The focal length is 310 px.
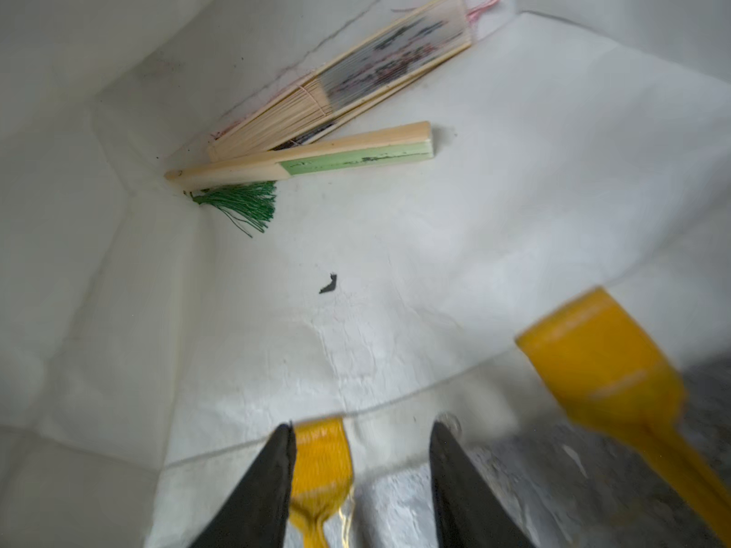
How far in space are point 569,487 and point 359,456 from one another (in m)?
0.109

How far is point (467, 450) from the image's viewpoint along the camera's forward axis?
169 mm

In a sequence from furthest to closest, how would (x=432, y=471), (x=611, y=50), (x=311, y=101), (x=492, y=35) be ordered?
1. (x=311, y=101)
2. (x=492, y=35)
3. (x=611, y=50)
4. (x=432, y=471)

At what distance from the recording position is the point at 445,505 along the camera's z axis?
0.271 feet

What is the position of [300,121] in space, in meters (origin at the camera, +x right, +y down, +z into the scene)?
(-0.059, -0.129, 0.277)

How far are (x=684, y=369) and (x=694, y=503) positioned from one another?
2.08 inches

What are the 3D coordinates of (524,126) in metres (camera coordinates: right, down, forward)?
(0.107, -0.093, 0.206)

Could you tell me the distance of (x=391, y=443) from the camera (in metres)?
0.182

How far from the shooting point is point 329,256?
22.4cm

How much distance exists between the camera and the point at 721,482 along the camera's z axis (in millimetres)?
135

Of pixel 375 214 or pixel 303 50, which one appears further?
pixel 303 50

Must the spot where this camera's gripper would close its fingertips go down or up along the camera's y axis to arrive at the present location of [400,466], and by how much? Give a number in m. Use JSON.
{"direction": "down", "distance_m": 0.053}

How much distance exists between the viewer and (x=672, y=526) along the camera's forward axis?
13.6 cm

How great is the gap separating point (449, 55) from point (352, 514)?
311 mm

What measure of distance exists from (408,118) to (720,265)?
0.201m

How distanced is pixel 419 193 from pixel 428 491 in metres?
0.169

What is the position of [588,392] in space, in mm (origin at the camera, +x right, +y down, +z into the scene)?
(114, 57, 159)

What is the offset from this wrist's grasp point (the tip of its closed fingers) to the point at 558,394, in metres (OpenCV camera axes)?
(0.101, 0.010, 0.067)

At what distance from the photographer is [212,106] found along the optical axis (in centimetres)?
33.1

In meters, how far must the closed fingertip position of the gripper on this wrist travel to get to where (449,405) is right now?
0.097

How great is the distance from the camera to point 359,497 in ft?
0.588

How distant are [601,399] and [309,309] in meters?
0.175

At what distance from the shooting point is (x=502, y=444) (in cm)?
16.4

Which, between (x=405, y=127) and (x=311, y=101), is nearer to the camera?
(x=405, y=127)

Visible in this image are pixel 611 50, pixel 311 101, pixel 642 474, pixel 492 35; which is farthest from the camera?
pixel 311 101

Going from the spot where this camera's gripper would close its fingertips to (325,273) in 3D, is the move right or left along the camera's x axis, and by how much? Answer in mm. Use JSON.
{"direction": "left", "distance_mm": 30}
